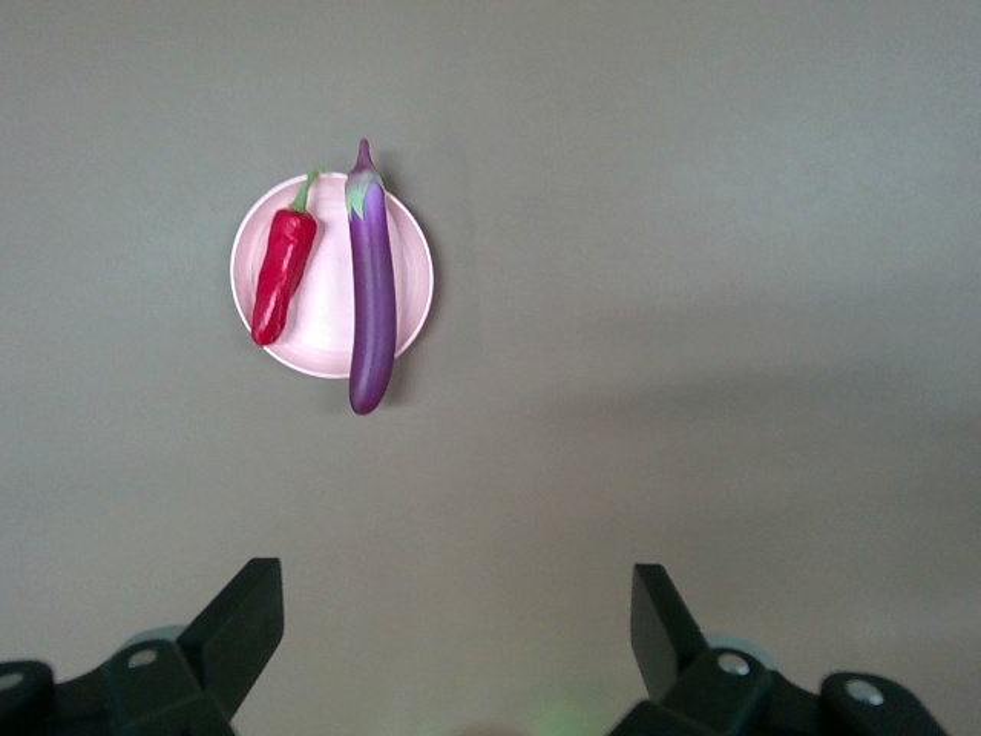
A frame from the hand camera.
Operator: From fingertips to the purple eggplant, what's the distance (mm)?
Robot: roughly 407 mm
